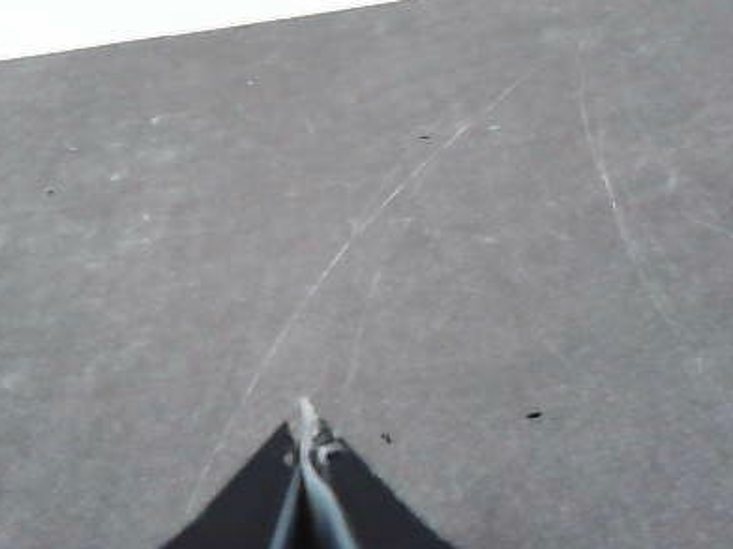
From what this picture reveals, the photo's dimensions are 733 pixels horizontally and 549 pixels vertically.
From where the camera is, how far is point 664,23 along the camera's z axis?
63.2cm

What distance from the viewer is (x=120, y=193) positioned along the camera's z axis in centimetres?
48.4

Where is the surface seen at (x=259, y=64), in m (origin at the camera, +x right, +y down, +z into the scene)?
(-0.082, -0.162, 0.648)

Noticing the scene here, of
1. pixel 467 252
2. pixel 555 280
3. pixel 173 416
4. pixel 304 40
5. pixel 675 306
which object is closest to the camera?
pixel 173 416

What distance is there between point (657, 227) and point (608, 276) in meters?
0.048

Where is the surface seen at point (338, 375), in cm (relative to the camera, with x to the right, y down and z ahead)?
(-1.1, 4.0, 33.2)

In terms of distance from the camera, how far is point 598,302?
35.7cm

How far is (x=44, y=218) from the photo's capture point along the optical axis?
46.8 cm

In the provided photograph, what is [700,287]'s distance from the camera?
1.181ft

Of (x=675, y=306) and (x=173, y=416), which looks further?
(x=675, y=306)

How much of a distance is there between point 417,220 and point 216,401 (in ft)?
0.503

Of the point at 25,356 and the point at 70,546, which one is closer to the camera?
the point at 70,546

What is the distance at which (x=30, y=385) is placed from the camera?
0.343m

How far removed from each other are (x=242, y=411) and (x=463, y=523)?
96 millimetres

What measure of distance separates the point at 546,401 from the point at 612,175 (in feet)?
0.591

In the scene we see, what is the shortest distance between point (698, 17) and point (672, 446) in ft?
1.453

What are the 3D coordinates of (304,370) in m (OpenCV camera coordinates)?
(-0.025, 0.038, 0.336)

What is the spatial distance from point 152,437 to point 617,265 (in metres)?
0.211

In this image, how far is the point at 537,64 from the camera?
0.589 meters

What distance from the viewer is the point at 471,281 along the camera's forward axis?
0.378 m

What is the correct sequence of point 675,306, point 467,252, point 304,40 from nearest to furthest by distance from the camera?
point 675,306
point 467,252
point 304,40

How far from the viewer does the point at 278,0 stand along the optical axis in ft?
2.435
